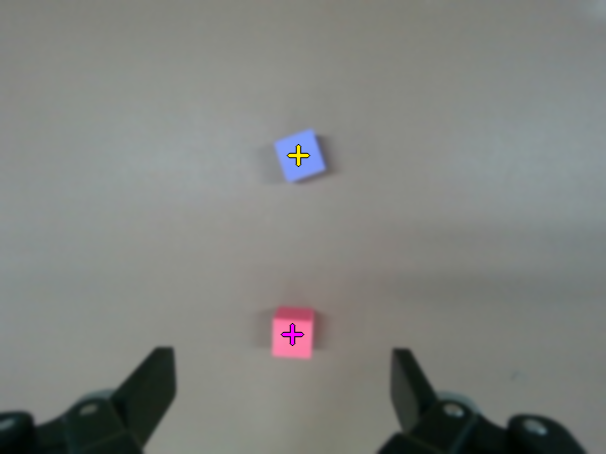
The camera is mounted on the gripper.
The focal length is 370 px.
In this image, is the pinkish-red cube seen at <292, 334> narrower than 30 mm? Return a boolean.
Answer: False
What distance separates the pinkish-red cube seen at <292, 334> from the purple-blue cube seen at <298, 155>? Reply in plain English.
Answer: The vector from the pinkish-red cube seen at <292, 334> to the purple-blue cube seen at <298, 155> has a length of 276 mm.
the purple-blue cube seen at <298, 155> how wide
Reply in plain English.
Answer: For the purple-blue cube seen at <298, 155>, the width is 63 mm.
